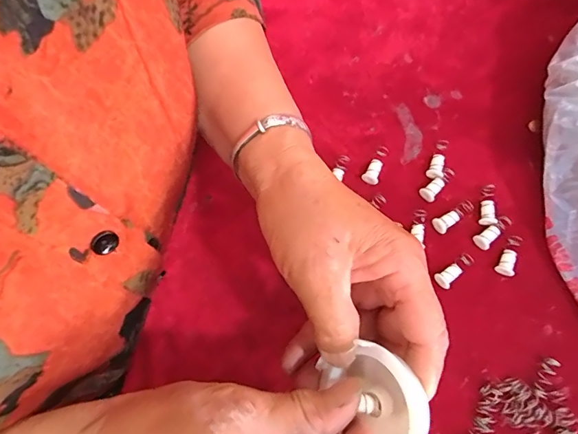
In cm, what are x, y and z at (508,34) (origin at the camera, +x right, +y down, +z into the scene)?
(16.5, -13.7, 31.7)

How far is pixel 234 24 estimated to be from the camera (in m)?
0.244

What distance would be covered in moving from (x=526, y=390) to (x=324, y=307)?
6.52 inches

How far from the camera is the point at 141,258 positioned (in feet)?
0.702

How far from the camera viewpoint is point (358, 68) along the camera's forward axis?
1.026 feet

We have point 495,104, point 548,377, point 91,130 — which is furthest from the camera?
point 495,104

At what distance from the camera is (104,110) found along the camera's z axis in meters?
0.180

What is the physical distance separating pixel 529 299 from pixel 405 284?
0.145 metres

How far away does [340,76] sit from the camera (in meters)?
0.314

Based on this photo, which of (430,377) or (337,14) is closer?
(430,377)

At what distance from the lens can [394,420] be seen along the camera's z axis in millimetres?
197

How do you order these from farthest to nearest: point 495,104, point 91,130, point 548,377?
point 495,104
point 548,377
point 91,130

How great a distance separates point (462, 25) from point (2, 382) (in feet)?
1.182

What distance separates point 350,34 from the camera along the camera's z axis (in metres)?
0.318

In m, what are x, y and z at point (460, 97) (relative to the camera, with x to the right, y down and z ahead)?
(0.126, -0.088, 0.309)

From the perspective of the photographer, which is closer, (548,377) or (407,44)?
(548,377)

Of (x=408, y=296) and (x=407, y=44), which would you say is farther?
(x=407, y=44)

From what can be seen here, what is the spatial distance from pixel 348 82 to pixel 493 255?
0.161 metres

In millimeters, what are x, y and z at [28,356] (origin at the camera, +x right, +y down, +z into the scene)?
(-113, 61, 180)

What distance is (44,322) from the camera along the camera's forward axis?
0.181 metres

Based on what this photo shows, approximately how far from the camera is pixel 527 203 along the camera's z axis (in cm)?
29.3

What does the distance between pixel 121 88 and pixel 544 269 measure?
0.921 feet

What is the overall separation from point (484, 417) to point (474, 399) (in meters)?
0.011
